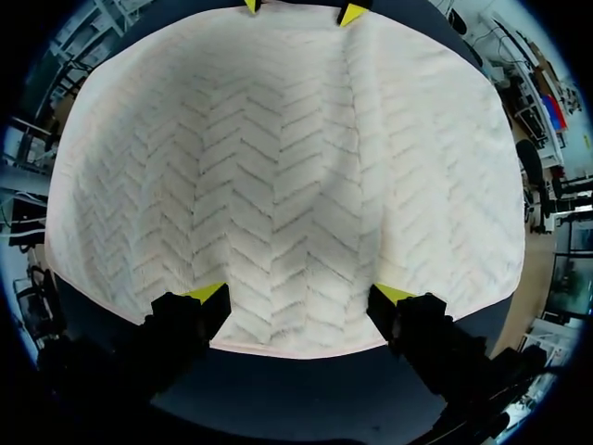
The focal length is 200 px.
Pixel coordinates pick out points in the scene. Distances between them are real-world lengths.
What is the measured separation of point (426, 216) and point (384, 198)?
36 millimetres

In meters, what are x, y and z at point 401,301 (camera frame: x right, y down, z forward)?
(0.044, 0.035, 0.072)

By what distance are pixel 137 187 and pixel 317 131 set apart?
0.14 metres

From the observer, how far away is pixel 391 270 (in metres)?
0.11

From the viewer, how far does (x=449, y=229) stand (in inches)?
4.51

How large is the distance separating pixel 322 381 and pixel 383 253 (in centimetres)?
10.6

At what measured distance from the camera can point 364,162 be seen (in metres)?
0.11

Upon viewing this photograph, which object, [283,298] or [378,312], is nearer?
[378,312]

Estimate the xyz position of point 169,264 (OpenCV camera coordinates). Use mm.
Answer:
(-89, 30, 108)

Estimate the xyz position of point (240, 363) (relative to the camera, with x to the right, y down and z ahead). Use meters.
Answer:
(-0.044, 0.103, 0.108)

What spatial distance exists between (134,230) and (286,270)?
4.77 inches

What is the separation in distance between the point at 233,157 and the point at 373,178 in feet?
0.29

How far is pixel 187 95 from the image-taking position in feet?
0.39

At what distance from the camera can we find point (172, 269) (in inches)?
4.24

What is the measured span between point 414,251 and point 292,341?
3.86 inches

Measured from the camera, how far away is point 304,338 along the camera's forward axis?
107mm

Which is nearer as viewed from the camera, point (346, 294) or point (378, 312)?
point (378, 312)

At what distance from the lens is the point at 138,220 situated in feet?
0.36

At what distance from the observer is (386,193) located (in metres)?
0.11

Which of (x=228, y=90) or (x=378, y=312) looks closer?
(x=378, y=312)

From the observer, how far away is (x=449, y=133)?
0.392 feet
